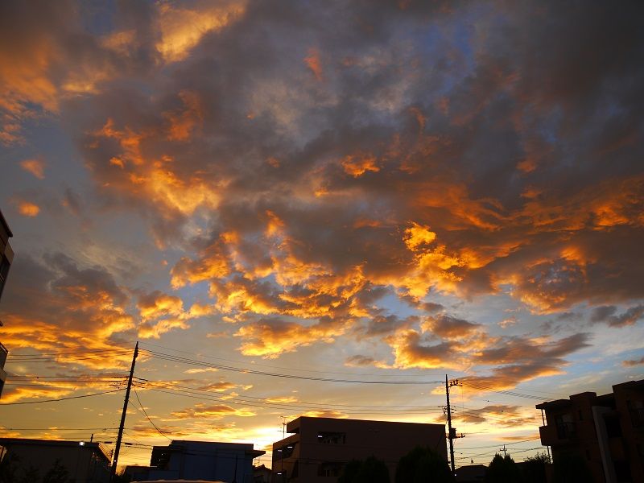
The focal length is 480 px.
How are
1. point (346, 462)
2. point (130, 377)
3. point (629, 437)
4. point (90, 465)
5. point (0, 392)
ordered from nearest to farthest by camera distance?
point (0, 392)
point (629, 437)
point (130, 377)
point (90, 465)
point (346, 462)

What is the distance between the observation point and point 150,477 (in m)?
77.4

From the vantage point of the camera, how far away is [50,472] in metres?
36.5

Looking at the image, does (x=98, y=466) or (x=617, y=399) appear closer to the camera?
(x=617, y=399)

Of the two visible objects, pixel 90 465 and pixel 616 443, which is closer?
pixel 616 443

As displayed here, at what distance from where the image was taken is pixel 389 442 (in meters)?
75.8

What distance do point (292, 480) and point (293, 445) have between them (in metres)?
5.42

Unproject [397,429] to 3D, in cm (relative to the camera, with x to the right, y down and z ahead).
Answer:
(1199, 2995, 7719)

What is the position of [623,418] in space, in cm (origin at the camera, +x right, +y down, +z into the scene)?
(2495, 1462, 4009)

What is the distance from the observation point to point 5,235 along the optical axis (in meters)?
29.9

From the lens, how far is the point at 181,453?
70.6 meters

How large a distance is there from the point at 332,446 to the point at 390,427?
33.7 feet

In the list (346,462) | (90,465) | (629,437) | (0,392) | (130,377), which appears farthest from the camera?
(346,462)

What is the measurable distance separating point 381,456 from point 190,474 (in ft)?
93.7

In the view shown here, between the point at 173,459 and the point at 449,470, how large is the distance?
163 ft

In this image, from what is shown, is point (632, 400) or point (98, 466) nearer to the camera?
point (632, 400)

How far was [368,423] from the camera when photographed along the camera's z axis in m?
76.2

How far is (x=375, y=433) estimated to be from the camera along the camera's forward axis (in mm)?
75625

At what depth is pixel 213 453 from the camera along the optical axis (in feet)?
241

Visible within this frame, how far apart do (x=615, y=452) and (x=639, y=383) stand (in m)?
6.31

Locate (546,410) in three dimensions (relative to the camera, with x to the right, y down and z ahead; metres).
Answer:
(22.30, 16.77, 48.19)

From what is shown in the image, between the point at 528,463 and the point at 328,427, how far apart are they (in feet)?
116

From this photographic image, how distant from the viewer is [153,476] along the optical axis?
74.9m
